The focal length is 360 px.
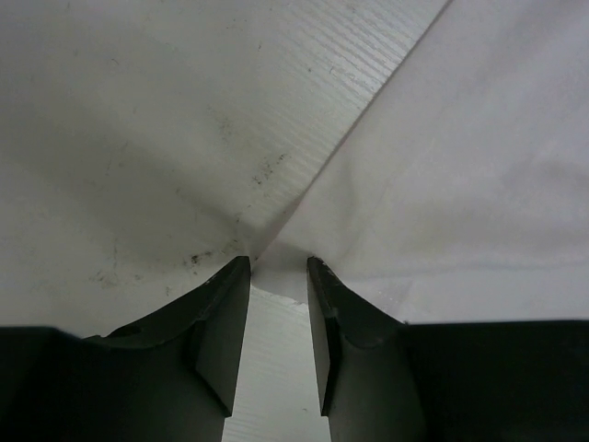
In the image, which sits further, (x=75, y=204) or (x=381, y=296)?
(x=381, y=296)

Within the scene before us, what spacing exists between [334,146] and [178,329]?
0.097m

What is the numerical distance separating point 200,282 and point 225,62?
0.296 ft

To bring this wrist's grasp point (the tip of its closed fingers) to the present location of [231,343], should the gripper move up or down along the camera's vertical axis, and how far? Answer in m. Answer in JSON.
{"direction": "down", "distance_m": 0.021}

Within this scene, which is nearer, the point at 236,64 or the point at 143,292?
the point at 236,64

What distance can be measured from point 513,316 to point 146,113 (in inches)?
8.36

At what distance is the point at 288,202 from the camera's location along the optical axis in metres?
0.151

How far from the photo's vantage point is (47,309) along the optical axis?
0.152 metres

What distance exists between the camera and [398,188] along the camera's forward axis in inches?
6.18

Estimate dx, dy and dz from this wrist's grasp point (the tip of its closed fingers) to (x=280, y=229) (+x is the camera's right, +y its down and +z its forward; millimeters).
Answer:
(2, -15, 6)

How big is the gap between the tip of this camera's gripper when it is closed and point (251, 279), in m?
0.019

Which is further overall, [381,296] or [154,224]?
[381,296]

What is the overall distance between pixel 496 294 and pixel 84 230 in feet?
0.664

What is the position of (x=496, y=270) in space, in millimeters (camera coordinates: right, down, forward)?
(108, 23, 185)

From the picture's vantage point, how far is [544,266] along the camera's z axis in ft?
0.621

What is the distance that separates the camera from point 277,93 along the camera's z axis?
0.438 feet

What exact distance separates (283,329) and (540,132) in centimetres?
14.8

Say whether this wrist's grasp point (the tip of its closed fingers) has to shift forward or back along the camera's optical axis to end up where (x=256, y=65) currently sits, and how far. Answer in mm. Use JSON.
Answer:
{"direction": "back", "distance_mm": 21}

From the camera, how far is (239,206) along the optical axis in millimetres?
148

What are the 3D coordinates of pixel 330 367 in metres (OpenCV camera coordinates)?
(0.009, 0.030, 0.077)

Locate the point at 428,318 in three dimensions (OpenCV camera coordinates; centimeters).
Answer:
(7.5, 4.9, 19.0)

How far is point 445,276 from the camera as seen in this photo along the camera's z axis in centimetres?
18.1

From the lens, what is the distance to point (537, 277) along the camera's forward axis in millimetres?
191

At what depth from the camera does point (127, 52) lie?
0.120 meters
